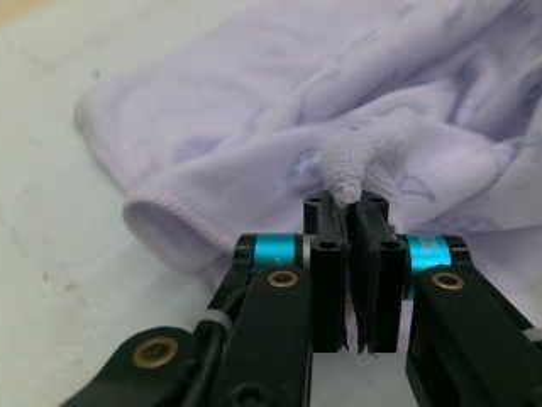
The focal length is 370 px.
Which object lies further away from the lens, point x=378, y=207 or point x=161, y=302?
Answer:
The farther one is point x=161, y=302.
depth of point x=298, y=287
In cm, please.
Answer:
It's roughly 7.0 centimeters from the lens.
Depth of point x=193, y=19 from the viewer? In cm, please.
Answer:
It's about 27.1 centimeters away.
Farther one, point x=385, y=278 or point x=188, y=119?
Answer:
Point x=188, y=119 is the farther one.
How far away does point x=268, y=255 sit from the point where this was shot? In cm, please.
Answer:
I'd estimate 8.6 centimeters.
